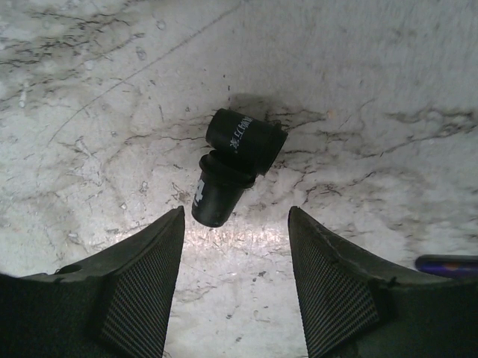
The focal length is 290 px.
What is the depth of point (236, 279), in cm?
22.5
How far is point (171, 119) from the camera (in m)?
0.20
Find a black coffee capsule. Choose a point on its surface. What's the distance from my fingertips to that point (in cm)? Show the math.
Where the fingertips would meet: at (229, 216), depth ≈ 14.9 cm
Black coffee capsule: at (248, 138), depth ≈ 16.8 cm
Ahead = object depth − fingertip depth = 16.8 − 14.9 = 1.9 cm
Right of the fingertips ≈ 1.0 cm
Down from the fingertips ≈ -4.2 cm
Straight-line distance = √(ahead² + right² + down²) = √(1.9² + 1.0² + (-4.2)²) = 4.7 cm
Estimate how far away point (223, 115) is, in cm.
17.6
